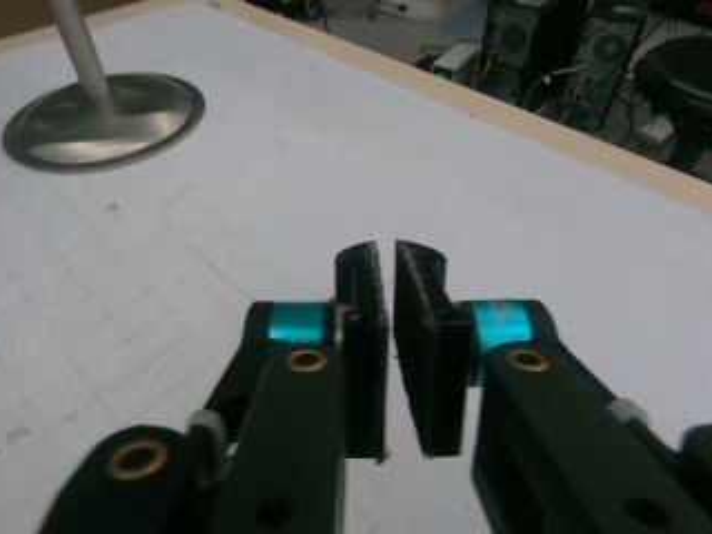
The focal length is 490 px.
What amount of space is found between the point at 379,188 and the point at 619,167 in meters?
0.16

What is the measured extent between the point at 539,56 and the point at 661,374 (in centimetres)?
154.0

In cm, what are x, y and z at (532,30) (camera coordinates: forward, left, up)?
(141.5, -51.1, 68.7)

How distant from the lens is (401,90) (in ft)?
1.32

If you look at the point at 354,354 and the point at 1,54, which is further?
the point at 1,54

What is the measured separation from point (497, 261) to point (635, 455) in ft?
0.72

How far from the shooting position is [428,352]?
7.5cm

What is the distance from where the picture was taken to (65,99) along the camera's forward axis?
370 mm

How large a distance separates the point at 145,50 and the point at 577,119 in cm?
148.2

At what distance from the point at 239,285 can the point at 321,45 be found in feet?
1.06

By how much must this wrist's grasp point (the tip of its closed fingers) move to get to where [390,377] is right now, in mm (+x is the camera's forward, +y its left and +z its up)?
(99, -11, -42)

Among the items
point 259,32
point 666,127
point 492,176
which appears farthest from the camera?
point 666,127

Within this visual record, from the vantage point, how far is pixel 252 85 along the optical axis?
406 mm

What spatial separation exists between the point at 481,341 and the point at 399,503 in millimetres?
123

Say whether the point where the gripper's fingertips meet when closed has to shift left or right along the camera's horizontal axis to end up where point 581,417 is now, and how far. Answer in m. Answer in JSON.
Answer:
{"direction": "right", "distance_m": 0.021}

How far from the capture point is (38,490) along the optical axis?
0.17 meters

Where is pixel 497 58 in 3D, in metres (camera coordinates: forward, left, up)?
(1.536, -0.443, 0.656)

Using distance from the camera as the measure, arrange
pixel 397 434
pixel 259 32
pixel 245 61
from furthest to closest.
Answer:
pixel 259 32, pixel 245 61, pixel 397 434

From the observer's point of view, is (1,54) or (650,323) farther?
(1,54)

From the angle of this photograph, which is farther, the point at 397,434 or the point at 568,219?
the point at 568,219

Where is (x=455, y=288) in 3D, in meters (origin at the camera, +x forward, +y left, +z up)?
(0.249, -0.050, -0.011)

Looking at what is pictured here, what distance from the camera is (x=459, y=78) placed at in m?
1.62

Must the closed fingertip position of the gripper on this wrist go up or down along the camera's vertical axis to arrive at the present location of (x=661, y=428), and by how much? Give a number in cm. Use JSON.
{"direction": "down", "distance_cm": 5.9}

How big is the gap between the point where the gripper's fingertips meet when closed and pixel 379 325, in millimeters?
38

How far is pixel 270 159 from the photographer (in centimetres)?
33.0

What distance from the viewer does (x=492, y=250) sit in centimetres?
26.9

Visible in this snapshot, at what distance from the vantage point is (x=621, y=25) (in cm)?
138.2
